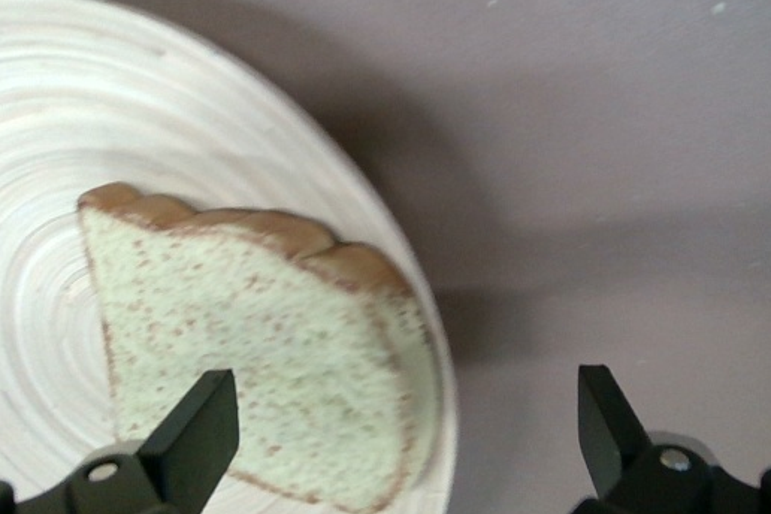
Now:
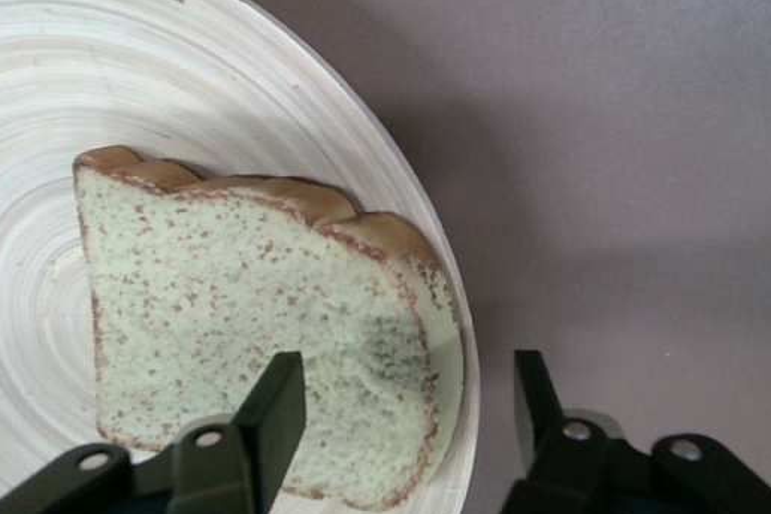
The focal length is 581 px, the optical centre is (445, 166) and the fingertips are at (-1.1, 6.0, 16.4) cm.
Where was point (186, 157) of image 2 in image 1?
[179, 191]
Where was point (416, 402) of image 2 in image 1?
[392, 419]
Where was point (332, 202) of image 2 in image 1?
[310, 236]
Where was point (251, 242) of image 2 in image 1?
[239, 274]
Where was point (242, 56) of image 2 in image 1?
[221, 102]
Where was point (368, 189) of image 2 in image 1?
[344, 220]
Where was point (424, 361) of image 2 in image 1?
[397, 382]
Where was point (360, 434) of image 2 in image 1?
[347, 445]
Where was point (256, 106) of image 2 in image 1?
[238, 146]
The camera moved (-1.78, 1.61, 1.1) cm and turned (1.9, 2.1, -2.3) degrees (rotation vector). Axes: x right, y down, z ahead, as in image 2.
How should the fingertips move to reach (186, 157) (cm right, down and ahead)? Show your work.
In image 1: (179, 191)
Lens distortion: small
With the camera's turn undone = (179, 191) rotated by (-1.9, -2.1, 2.3) degrees = (151, 200)
Disparity in y = 200 - 157 = 43 px
Pixels from centre = 200 - 166 = 34 px
Depth = (focal length * move down - pixels from centre * move ahead) / disparity = (581 * 1.61 - 34 * 1.1) / 43 = (935.41 - 37.4) / 43 = 898.01 / 43 = 20.9 cm
Right of the camera = (x - centre x) * depth / focal length = (186 - 445) * 20.9 / 581 = -9.3 cm
Down from the camera = (y - centre y) * depth / focal length = (157 - 166) * 20.9 / 581 = -0.3 cm
From the fingertips = (right, down, depth) - fingertips = (-9.3, -0.3, 20.9) - (-1.1, 6.0, 16.4) = (-8.2, -6.3, 4.5) cm
Would closing now pinch that exact spot? no
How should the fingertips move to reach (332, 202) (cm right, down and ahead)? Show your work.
In image 1: (310, 236)
Lens distortion: small
With the camera's turn undone = (310, 236) rotated by (-1.9, -2.1, 2.3) degrees = (284, 250)
Disparity in x = 284 - 332 = -48 px
Pixels from centre = 284 - 445 = -161 px
Depth = (focal length * move right - pixels from centre * move ahead) / disparity = (581 * (-1.78) - (-161) * 1.1) / (-48) = (-1034.18 - (-177.1)) / (-48) = -857.08 / (-48) = 17.9 cm
Right of the camera = (x - centre x) * depth / focal length = (332 - 445) * 17.9 / 581 = -3.5 cm
Down from the camera = (y - centre y) * depth / focal length = (202 - 166) * 17.9 / 581 = 1.1 cm
From the fingertips = (right, down, depth) - fingertips = (-3.5, 1.1, 17.9) - (-1.1, 6.0, 16.4) = (-2.4, -4.9, 1.5) cm
Would closing now pinch that exact spot? no
